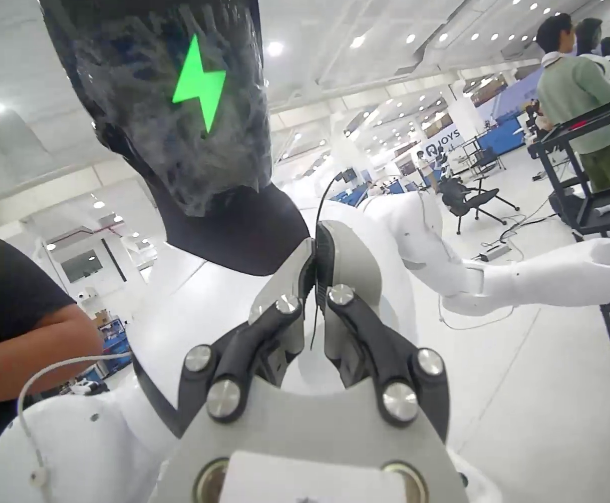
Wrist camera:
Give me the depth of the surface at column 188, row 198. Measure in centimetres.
The surface at column 188, row 198 sits 21.8 cm from the camera.
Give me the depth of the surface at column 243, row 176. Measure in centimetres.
The surface at column 243, row 176 sits 22.6 cm from the camera.
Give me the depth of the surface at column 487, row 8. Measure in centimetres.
The surface at column 487, row 8 sits 392.0 cm from the camera.
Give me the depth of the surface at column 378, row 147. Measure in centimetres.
The surface at column 378, row 147 sits 617.6 cm from the camera.
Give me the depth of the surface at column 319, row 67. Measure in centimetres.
The surface at column 319, row 67 sits 428.3 cm from the camera.
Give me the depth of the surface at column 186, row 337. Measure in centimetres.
The surface at column 186, row 337 sits 20.2 cm from the camera.
